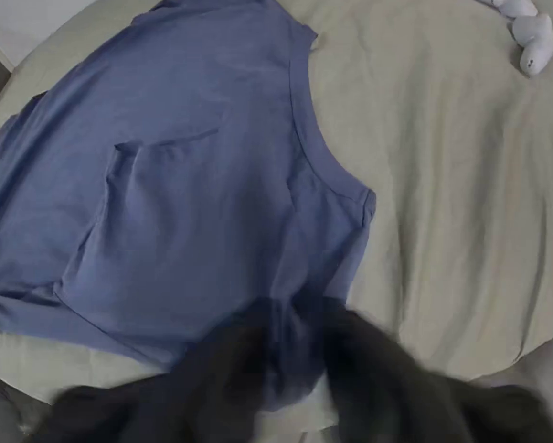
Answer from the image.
Question: How far back from the lens is pixel <106, 261>? Reply in plain English.
Answer: The camera is 0.19 m from pixel <106, 261>.

Question: Tell me if pixel <448, 180> is beyond 0.1 m from the camera.
Answer: yes

Question: How far off is pixel <147, 278> from whoever took this picture? Reply in plain English.
Answer: It's 0.19 m away.

Question: Would pixel <201, 215> be more than 0.08 m from the camera in this shot?
Answer: yes

Question: What's the range from the camera to pixel <324, 144>? Reply in plain English.
Answer: 0.20 m.

Question: I want to know how far pixel <364, 186> is from the camera. Reply in plain English.
Answer: Close to 0.18 m.

Question: Find the depth of pixel <393, 142>. Reply in plain English.
Answer: Depth: 0.19 m.

